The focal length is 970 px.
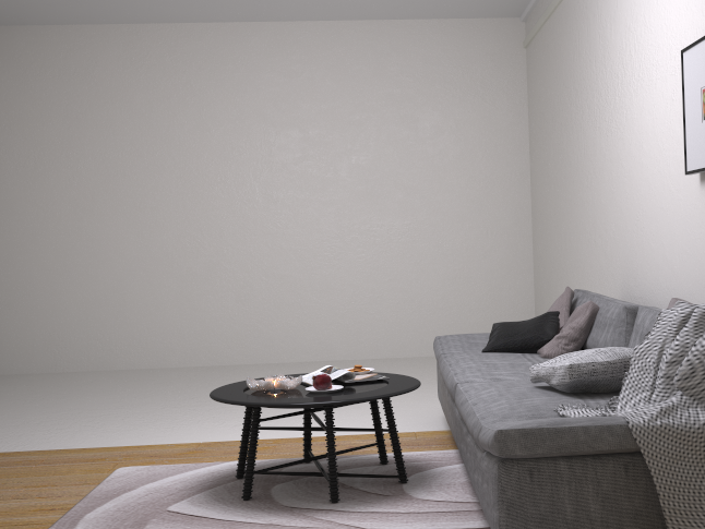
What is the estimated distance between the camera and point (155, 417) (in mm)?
6539

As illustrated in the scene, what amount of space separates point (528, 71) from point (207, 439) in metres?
5.01

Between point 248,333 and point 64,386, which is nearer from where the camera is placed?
point 64,386

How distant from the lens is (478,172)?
915 cm

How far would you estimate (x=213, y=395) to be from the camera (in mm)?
4305

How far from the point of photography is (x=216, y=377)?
27.5 feet

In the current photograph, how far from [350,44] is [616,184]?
4.01 meters

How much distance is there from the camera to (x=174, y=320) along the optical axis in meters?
9.25

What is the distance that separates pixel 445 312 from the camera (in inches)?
361

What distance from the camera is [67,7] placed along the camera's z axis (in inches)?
337

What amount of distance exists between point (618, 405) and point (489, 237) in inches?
230

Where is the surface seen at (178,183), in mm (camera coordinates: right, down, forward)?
(-1612, -757, 9221)

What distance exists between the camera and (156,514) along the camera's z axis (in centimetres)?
404

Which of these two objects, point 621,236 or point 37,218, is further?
point 37,218

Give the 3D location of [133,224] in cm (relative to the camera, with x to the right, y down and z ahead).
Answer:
(-202, -38, 924)

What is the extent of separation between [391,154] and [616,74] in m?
3.63

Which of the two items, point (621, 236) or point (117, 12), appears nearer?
point (621, 236)

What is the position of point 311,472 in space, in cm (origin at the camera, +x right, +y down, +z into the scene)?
(-18, 95, 446)

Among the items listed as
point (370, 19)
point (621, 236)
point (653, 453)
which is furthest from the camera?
point (370, 19)

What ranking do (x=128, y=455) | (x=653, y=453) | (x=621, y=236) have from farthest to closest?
(x=621, y=236)
(x=128, y=455)
(x=653, y=453)

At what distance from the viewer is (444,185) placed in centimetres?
915

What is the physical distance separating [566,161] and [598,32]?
4.59 ft

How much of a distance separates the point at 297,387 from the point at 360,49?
5.36 metres
